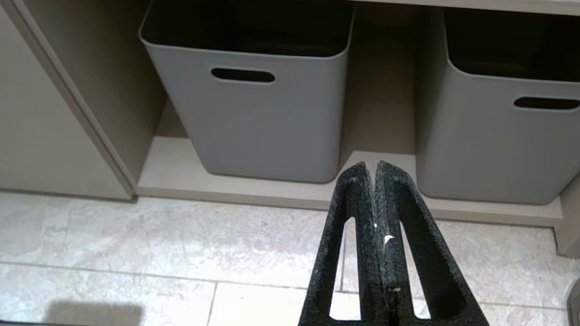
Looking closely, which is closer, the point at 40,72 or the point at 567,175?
the point at 40,72

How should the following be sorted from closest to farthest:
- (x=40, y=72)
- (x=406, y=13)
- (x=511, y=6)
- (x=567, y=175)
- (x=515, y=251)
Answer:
1. (x=511, y=6)
2. (x=40, y=72)
3. (x=567, y=175)
4. (x=515, y=251)
5. (x=406, y=13)

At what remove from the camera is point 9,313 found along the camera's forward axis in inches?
29.99

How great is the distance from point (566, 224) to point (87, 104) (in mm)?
752

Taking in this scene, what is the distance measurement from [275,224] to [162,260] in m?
0.195

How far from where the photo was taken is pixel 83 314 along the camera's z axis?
0.747m

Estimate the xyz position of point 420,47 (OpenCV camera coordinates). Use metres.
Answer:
(0.218, -0.192, 0.779)

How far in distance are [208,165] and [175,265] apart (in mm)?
174

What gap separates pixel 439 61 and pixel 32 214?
28.44 inches

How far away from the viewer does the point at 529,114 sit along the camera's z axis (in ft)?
1.858

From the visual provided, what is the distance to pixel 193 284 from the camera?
0.763 m

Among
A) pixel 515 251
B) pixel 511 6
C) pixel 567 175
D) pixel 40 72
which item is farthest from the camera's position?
pixel 515 251

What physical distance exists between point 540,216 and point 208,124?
56.3 centimetres

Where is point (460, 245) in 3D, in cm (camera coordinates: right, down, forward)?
(29.5, 14.3, 78.2)

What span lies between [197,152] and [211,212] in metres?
0.119

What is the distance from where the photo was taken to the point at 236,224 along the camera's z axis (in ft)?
2.703

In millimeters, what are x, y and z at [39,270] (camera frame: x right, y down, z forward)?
(-406, 177, 793)

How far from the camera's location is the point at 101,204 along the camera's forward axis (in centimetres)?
86.0

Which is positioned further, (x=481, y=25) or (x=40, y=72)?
(x=481, y=25)

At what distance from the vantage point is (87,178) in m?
0.795

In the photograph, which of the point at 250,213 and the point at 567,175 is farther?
the point at 250,213

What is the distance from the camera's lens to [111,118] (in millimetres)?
734

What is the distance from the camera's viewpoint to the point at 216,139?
0.733m
